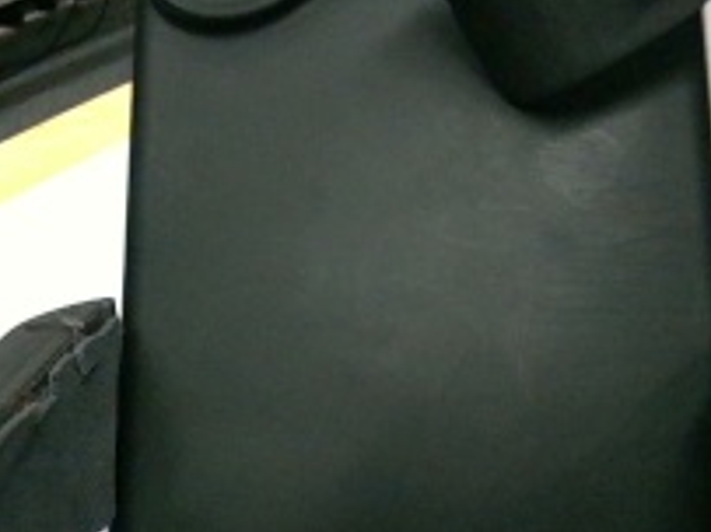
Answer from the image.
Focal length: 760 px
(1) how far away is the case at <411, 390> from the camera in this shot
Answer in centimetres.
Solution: Maybe 8.4 cm.
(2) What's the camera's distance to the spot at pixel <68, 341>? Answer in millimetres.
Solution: Roughly 80 mm.
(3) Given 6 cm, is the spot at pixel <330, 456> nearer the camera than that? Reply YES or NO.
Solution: NO
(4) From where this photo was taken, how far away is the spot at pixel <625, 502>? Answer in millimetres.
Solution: Close to 80 mm.
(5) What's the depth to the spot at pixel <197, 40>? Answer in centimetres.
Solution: Somewhere near 10.0 cm.
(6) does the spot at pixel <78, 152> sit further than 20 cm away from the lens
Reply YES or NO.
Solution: YES
